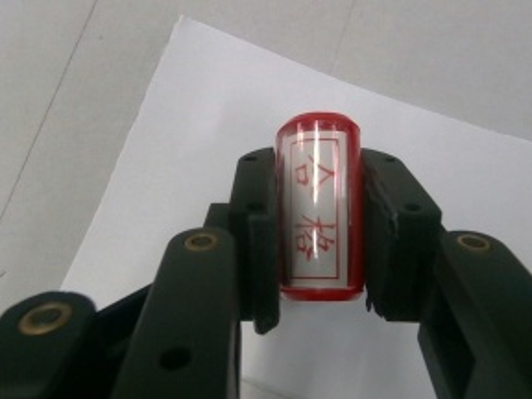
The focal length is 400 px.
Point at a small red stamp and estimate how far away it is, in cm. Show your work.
Position in the image: (318, 209)
Edges: (319, 113), (319, 300)
Apparent span = 300 - 113 = 187 px
Actual span: about 4.6 cm
Distance = focal length * actual span / apparent span = 400 * 4.6 / 187 = 9.8 cm
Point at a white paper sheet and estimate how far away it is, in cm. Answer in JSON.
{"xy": [470, 174], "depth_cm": 13.7}
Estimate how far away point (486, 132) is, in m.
0.139
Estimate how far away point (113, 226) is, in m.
0.133
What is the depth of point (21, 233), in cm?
13.5
